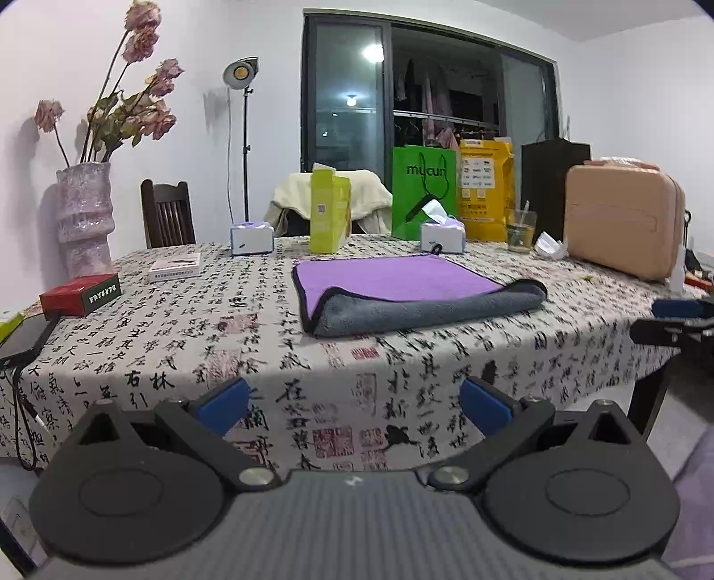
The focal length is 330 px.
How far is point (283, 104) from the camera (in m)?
1.969
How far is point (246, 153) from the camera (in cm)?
196.4
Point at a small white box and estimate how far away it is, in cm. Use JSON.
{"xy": [249, 236], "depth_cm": 71.6}
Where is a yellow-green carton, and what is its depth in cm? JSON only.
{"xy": [330, 192], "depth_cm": 67.8}
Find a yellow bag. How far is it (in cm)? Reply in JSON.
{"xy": [487, 171], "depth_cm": 88.8}
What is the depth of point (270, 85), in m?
1.901
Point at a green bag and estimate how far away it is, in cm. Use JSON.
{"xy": [425, 171], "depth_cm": 87.6}
